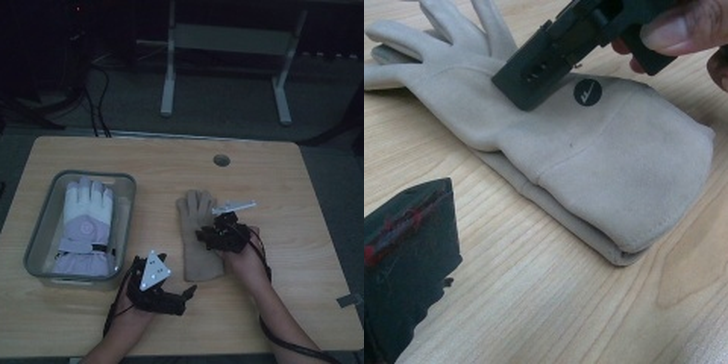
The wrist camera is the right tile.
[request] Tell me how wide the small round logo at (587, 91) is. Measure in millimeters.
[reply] 14 mm
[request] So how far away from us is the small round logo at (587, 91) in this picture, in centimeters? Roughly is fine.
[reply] 17 cm
